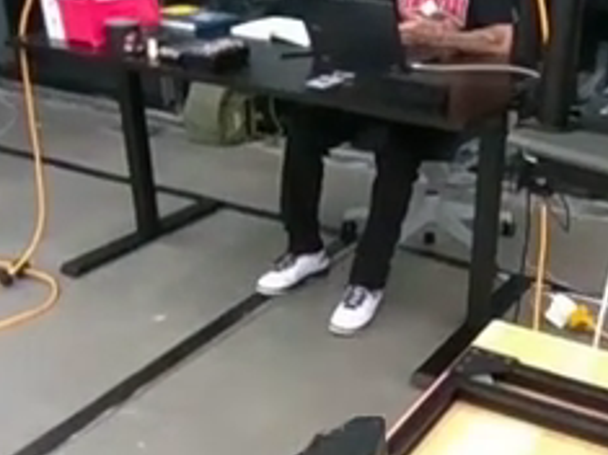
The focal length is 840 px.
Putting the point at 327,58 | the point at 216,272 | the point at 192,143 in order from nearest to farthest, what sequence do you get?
the point at 327,58
the point at 216,272
the point at 192,143

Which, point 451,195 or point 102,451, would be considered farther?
point 451,195

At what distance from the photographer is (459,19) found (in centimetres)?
283.6

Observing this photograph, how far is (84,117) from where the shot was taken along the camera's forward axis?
4.93m

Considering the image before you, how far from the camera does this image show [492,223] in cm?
255.4

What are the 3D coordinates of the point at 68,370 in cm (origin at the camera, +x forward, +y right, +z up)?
(261.1, -67.3, -42.9)

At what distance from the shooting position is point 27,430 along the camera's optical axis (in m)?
2.35

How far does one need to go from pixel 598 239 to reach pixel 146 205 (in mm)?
1798

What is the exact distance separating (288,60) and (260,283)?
80.8 centimetres

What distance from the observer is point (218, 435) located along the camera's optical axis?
2.28 metres

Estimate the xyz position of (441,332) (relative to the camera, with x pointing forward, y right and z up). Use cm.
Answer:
(276.7, 46.1, -35.0)

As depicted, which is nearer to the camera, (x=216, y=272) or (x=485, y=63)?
(x=485, y=63)

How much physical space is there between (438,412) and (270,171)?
3.32m

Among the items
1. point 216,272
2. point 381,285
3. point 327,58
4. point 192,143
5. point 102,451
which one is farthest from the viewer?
point 192,143

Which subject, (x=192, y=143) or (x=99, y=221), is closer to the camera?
(x=99, y=221)

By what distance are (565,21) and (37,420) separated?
70.76 inches

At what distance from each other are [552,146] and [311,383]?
56.75 inches

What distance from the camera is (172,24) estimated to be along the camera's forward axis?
9.584 ft

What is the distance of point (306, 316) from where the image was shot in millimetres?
2864

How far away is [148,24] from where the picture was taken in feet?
9.34

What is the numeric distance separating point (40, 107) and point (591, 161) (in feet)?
14.24

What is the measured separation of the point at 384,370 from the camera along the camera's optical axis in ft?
8.36

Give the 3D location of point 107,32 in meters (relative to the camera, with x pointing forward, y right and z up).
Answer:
(2.788, -0.574, 0.586)
